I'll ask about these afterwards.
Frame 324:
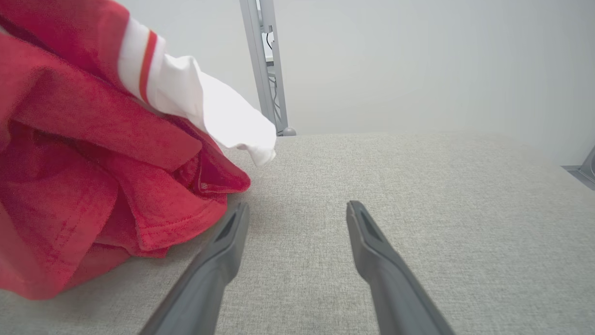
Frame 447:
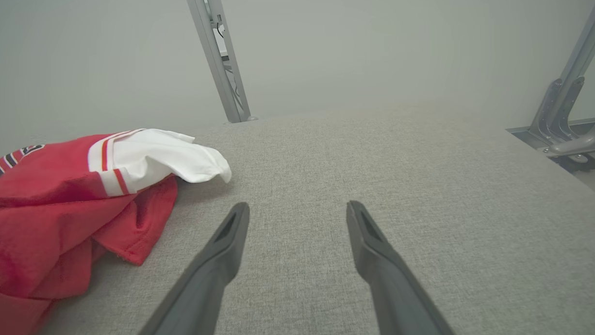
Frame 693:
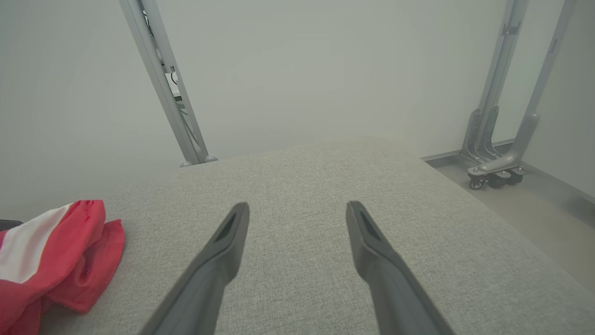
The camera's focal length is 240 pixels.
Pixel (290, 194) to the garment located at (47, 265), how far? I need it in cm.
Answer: 23.1 centimetres
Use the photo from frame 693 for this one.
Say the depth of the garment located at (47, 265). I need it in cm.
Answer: 16.7 centimetres
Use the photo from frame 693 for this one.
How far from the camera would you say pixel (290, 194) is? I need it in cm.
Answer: 30.3 centimetres
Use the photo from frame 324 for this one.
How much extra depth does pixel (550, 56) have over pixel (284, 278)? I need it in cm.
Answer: 39.0 centimetres
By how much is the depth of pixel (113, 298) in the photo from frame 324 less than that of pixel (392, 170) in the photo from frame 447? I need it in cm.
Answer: 7.6 centimetres
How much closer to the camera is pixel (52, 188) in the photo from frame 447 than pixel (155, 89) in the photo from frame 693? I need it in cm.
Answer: 48.8 centimetres
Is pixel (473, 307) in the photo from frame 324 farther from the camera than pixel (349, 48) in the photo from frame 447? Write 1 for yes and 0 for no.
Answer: 0
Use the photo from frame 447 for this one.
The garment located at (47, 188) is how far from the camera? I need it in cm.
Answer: 13.7 centimetres
